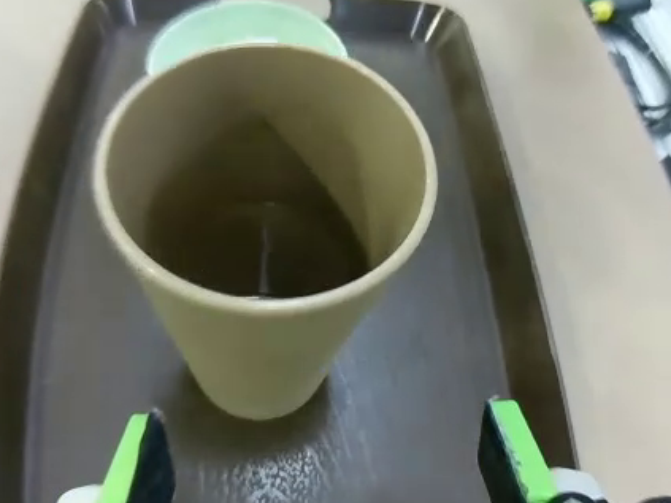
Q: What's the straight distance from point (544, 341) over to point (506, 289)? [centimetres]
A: About 4.1 cm
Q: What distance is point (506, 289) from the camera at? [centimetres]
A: About 31.3 cm
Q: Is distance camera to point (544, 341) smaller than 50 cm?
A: Yes
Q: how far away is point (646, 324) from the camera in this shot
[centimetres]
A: About 32.9 cm
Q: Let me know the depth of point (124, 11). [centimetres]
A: About 38.7 cm
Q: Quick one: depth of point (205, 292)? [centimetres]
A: About 12.1 cm
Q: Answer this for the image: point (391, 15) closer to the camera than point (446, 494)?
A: No
